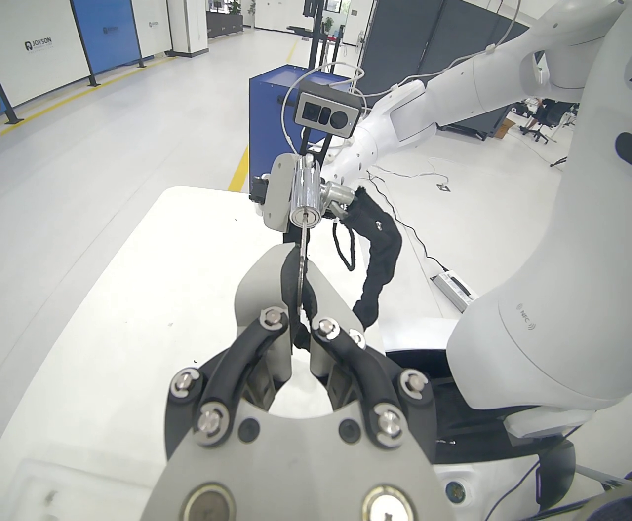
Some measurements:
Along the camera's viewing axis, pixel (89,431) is 0.31 m out.
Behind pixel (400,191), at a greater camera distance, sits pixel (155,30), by 1.68 m.
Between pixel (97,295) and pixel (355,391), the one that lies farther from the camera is pixel (97,295).
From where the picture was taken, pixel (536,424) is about 0.33 m away.
